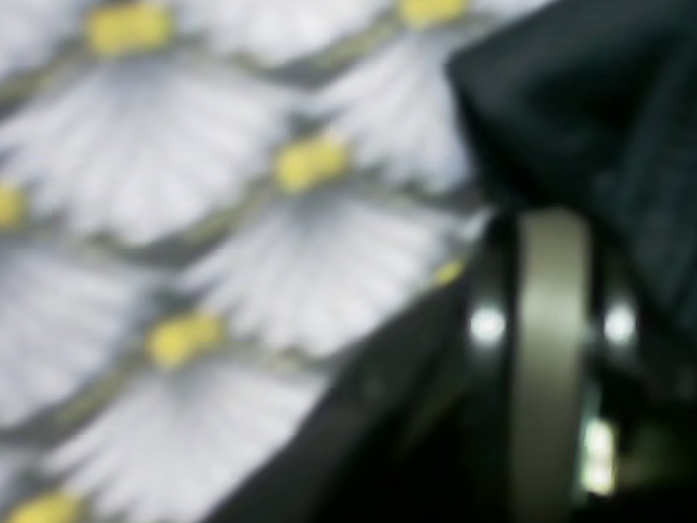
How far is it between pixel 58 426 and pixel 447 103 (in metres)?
0.063

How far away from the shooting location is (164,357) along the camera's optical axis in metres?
0.106

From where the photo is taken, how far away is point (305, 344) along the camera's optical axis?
0.107 m

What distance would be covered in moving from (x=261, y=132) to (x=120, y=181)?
0.018 meters

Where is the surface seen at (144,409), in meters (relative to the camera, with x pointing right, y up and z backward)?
(-0.024, -0.019, -0.106)

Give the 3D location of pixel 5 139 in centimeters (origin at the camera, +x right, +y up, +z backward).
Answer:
(-3.8, 1.4, -10.3)

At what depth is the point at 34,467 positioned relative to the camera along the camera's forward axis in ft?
0.344

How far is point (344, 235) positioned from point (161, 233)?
22 mm

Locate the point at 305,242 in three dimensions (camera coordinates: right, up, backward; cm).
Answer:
(-0.5, 0.2, -10.6)

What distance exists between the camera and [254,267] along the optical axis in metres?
0.106

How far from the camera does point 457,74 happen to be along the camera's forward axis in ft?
0.344

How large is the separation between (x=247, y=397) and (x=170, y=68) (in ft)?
0.136

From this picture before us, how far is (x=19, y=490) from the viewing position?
10.5 centimetres

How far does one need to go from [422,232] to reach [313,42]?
0.090 ft

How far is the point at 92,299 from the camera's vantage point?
105mm

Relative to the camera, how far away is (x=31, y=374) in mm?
105

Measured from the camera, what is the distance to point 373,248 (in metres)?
0.107

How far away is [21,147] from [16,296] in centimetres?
1.7
